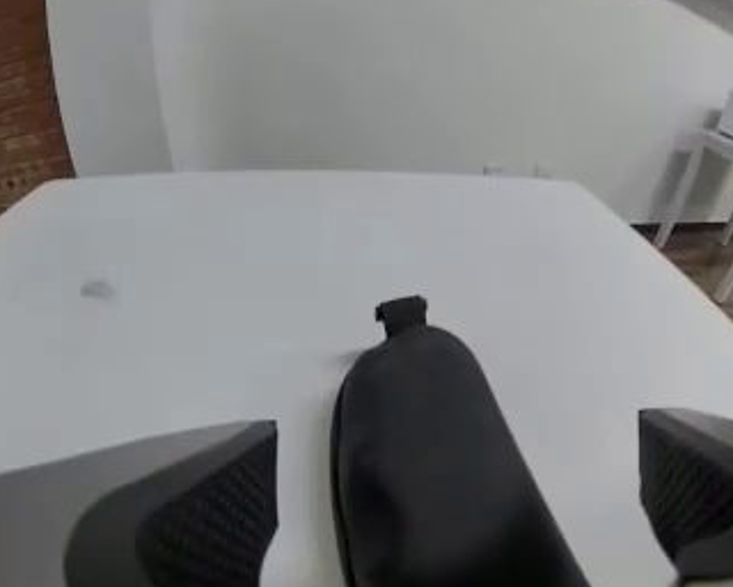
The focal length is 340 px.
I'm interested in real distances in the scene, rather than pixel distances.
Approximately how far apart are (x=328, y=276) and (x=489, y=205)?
21.9 centimetres

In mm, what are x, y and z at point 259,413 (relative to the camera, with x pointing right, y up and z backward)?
(-67, -75, -214)

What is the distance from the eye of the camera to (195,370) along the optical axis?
23.6cm

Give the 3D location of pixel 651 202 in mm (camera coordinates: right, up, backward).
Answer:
(1597, 498, -1495)

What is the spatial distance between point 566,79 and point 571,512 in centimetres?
149.6

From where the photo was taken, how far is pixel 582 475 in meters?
0.170

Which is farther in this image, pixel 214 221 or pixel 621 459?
pixel 214 221

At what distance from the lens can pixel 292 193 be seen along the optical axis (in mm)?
406

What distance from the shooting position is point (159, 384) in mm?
227

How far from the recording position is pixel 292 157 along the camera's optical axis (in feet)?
4.017

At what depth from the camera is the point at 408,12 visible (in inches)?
35.92

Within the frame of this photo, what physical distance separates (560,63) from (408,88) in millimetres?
620

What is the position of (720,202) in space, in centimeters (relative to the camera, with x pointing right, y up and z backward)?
(226.4, 55.4, -146.9)

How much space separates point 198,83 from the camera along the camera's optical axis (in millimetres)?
1006

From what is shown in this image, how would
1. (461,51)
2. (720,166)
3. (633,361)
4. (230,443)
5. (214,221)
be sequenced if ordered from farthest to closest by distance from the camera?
1. (720,166)
2. (461,51)
3. (214,221)
4. (633,361)
5. (230,443)

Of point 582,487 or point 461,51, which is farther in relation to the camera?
point 461,51

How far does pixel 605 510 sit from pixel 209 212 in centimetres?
44.0

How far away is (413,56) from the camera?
101.2 cm

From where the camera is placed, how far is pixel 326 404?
0.218m

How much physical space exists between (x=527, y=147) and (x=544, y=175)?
0.175 metres

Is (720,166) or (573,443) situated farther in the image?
(720,166)

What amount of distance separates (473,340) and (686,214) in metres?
2.283

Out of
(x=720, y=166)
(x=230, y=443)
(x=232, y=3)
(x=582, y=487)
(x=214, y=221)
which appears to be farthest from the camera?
(x=720, y=166)
